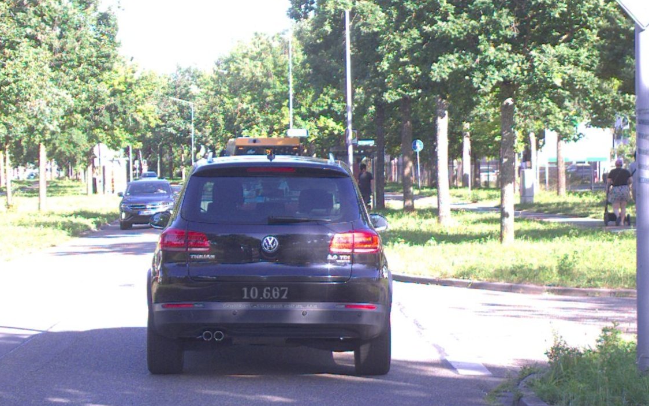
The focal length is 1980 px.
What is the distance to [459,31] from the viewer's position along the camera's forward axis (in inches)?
1334

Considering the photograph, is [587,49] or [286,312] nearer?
[286,312]

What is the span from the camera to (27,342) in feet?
58.7

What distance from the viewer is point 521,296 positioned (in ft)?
83.6

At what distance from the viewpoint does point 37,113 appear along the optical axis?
65602 millimetres

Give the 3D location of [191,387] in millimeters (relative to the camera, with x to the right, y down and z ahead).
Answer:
(-954, 1313, 14172)

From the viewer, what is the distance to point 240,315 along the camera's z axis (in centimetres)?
1390

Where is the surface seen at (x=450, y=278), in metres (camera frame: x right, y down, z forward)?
(1.82, 1.08, 28.45)

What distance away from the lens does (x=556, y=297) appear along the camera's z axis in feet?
82.7

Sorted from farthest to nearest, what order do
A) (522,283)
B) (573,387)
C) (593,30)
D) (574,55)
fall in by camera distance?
(593,30) → (574,55) → (522,283) → (573,387)

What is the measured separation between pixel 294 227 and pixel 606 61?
816 inches

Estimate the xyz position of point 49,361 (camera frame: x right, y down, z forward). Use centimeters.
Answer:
(-223, 128, 1607)

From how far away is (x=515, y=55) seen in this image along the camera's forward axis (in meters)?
33.7

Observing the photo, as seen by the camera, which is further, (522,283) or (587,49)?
(587,49)

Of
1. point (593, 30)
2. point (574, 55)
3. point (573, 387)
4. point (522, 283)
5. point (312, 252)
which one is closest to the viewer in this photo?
point (573, 387)

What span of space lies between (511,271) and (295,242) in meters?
14.4

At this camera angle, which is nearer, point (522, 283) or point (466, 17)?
point (522, 283)

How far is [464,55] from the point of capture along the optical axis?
34.2 m

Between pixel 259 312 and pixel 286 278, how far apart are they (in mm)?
317

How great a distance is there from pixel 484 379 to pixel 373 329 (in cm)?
138

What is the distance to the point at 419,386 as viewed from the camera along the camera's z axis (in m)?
14.4

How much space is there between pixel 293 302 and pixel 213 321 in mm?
571

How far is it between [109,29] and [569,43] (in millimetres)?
46787
